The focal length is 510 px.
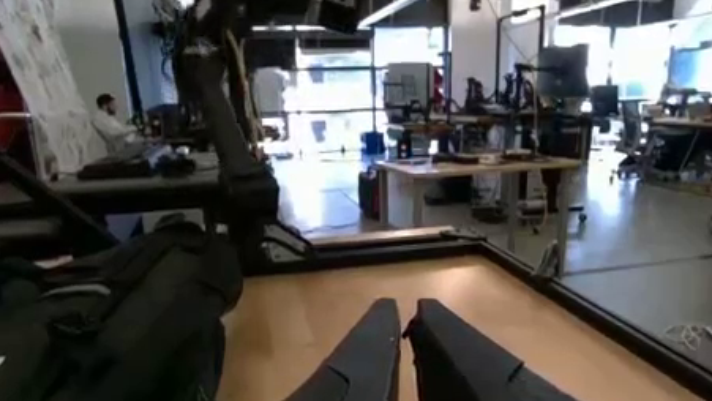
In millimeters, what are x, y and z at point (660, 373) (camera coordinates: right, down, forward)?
(282, 160, 465)

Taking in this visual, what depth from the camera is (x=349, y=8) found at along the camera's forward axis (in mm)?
538

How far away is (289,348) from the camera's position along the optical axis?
54.2 centimetres

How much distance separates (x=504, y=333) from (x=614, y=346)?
0.11 meters

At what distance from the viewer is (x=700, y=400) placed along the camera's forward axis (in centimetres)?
41.8

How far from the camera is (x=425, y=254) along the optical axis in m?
0.84

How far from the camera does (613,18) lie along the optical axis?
17.510 feet

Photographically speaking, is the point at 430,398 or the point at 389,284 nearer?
the point at 430,398

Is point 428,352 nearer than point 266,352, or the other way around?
point 428,352

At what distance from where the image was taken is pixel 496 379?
0.226 feet

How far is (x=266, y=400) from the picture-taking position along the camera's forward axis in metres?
0.45

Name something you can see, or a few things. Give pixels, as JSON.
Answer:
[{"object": "seated person", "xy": [116, 123]}]

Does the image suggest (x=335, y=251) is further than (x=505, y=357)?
Yes

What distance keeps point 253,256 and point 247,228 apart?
69 mm

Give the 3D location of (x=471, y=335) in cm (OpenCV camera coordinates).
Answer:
(1.9, 2.3, 8.5)

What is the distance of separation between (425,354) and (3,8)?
7.086 ft

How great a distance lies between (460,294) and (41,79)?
178.4cm

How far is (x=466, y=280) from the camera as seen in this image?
0.72 m
